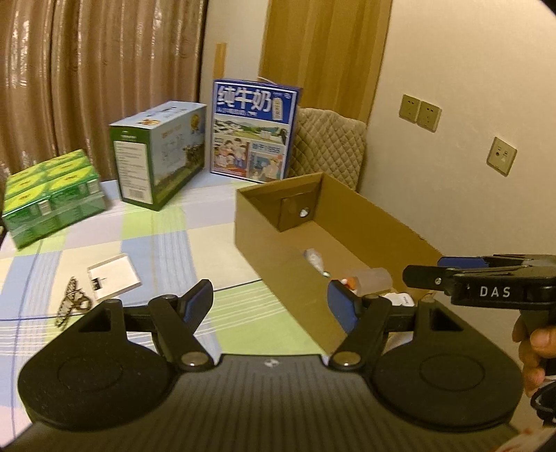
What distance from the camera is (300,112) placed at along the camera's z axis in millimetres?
772

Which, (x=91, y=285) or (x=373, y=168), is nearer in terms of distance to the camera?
(x=91, y=285)

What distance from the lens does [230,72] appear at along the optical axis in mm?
875

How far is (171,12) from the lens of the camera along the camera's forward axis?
0.99 m

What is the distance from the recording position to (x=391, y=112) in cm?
85.7

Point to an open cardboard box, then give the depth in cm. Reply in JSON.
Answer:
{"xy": [278, 243], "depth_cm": 37.0}

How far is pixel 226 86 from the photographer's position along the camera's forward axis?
60.4 centimetres

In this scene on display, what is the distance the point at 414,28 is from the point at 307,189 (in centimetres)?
77.6

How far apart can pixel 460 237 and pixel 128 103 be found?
5.477 ft

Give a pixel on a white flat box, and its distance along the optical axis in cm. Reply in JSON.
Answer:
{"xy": [112, 276], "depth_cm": 40.2}

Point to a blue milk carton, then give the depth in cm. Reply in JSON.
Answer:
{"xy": [254, 132], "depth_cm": 66.0}

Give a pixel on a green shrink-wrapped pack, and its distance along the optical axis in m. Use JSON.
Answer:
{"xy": [51, 198], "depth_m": 0.413}

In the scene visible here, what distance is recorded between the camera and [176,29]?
1.09m

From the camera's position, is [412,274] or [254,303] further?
[254,303]

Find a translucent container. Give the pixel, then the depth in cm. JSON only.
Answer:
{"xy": [375, 278], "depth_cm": 44.4}

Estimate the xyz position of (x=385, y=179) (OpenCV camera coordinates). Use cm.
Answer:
(45.4, -16.8, 95.8)

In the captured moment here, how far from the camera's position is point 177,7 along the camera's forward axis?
1001mm

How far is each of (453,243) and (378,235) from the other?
489mm

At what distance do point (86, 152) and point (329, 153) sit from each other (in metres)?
1.33

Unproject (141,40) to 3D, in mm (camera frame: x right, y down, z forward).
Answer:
(-699, -973, 1011)

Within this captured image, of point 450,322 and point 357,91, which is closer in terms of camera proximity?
point 450,322

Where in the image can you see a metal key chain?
(71, 300)

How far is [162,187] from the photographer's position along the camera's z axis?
1.871 feet
